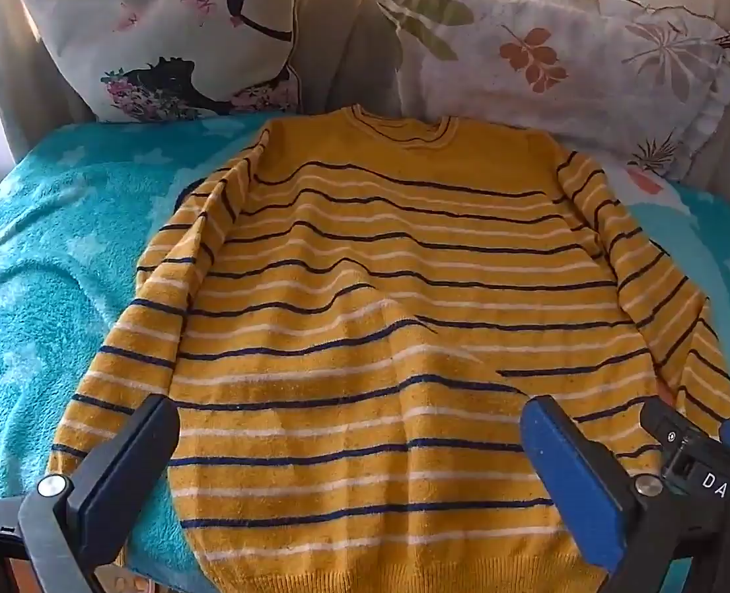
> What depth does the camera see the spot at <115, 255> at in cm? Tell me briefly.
34.1 cm or so.
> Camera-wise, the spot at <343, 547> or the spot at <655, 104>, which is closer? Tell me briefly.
Should be the spot at <343, 547>.
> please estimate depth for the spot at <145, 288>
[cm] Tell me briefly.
Looks like 27.3 cm.
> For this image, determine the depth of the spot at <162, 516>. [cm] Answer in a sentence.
The depth is 21.3 cm.
